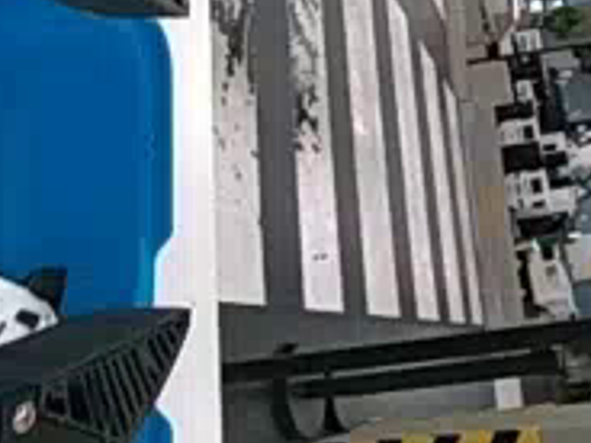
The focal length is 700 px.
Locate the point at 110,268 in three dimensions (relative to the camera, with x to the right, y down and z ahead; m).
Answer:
(-0.085, 0.021, 0.356)

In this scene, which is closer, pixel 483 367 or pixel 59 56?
pixel 59 56

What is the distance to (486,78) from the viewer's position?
22.968 feet

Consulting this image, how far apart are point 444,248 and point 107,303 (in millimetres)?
4851

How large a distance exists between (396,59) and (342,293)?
2.125m

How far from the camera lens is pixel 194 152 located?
0.545 meters

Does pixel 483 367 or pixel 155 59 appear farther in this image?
pixel 483 367

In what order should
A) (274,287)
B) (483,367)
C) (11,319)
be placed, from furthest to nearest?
(274,287) > (483,367) > (11,319)

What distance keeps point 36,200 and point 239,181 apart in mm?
1932

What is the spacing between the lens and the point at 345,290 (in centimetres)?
306.7

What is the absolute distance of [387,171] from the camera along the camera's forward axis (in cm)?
396.1

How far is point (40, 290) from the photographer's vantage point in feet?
1.111

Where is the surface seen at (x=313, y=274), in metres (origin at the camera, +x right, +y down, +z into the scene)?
(0.079, 0.201, 2.759)

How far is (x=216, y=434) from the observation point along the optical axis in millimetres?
524

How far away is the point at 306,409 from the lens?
2.457m

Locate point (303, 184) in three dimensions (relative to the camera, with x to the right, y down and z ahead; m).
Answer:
(0.041, -0.148, 2.785)

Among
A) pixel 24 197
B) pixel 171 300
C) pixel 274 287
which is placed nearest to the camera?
pixel 24 197

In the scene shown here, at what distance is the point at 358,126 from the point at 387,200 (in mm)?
526

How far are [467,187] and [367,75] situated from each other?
9.952ft

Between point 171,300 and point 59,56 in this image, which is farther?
point 171,300

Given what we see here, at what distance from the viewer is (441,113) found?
5815 millimetres

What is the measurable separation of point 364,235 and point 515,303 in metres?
4.709

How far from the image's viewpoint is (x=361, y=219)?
11.195ft
